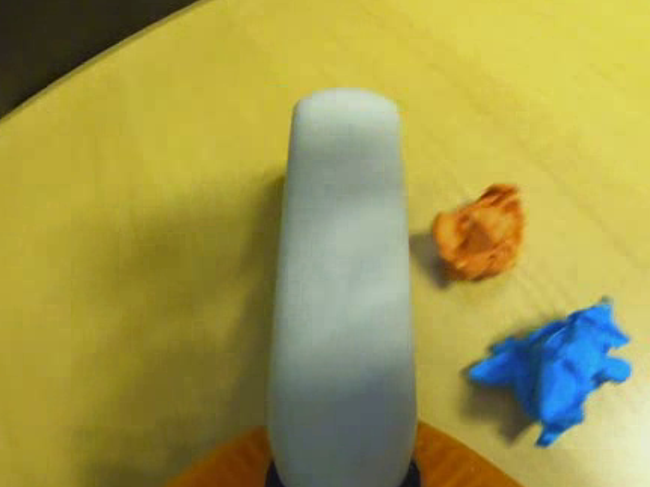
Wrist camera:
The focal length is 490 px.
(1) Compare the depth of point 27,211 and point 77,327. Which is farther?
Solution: Point 27,211 sits farther back.
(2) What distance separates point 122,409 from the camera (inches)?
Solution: Roughly 6.7 inches.
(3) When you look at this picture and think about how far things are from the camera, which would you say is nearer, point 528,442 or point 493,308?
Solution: Point 528,442 is the nearer one.
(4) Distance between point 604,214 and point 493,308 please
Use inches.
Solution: I get 2.5 inches.
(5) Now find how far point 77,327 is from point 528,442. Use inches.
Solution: Estimated: 7.4 inches.
